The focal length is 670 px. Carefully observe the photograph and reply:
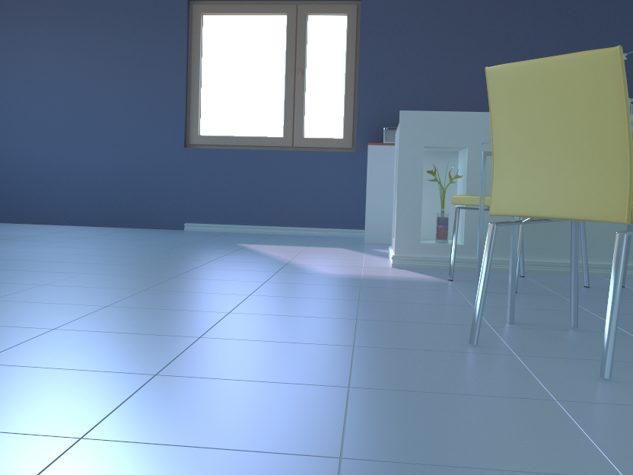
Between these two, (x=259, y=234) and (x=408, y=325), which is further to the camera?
(x=259, y=234)

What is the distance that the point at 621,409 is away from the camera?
4.13 ft

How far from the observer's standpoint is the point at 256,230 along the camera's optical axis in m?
5.75

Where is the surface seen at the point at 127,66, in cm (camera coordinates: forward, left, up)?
(576, 164, 148)

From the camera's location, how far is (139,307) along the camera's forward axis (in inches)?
82.0

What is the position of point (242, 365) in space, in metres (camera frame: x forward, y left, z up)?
(1.45, 0.16, -0.28)

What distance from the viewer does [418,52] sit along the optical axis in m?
5.55

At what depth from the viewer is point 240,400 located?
1.22m

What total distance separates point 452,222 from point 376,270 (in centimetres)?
72

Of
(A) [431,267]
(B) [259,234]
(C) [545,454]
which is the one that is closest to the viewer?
(C) [545,454]

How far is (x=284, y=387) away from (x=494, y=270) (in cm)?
234

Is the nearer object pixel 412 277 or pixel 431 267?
pixel 412 277

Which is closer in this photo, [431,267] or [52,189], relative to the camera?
[431,267]

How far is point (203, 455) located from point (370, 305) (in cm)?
137

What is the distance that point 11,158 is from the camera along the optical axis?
5.90 metres

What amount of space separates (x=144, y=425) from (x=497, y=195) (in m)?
1.05

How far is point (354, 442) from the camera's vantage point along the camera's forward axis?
1.04 m

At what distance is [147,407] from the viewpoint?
45.5 inches

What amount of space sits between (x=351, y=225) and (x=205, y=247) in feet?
5.72

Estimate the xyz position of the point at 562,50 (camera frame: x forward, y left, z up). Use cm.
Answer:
(546, -198, 150)

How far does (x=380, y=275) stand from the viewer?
3.13 meters

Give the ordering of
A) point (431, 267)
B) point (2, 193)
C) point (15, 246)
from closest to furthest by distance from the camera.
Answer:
point (431, 267) → point (15, 246) → point (2, 193)

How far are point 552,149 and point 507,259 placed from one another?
1941 mm
